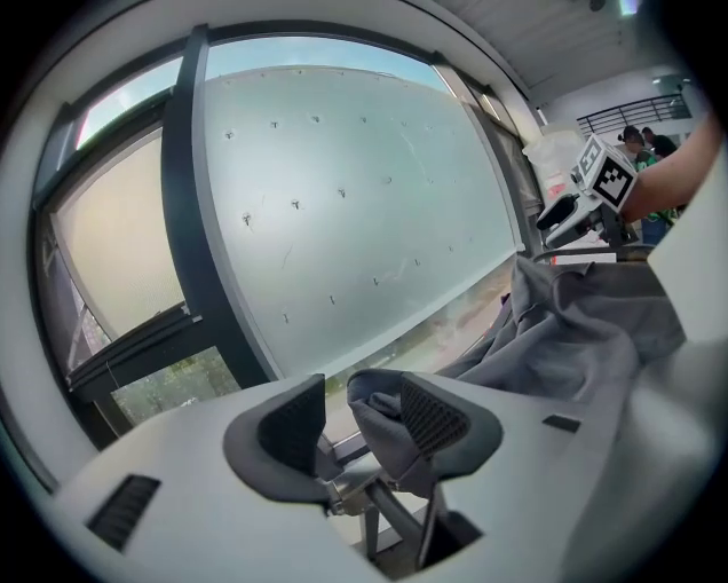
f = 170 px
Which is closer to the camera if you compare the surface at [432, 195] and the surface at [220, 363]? the surface at [220, 363]
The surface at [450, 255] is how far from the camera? 720 mm
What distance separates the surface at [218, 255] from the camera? 354 mm
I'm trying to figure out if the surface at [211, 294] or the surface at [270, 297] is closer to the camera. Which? the surface at [211, 294]
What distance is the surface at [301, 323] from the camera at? 498 mm
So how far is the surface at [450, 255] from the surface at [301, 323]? 670 mm
